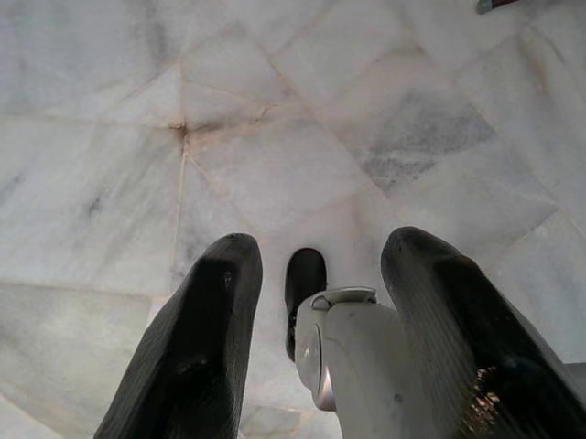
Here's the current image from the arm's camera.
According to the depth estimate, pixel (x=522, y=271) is 27 inches from the camera.
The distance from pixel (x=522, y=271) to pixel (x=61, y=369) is 34 inches.
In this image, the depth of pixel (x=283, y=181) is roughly 27 inches.
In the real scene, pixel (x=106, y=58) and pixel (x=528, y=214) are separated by 34 inches, point to point.
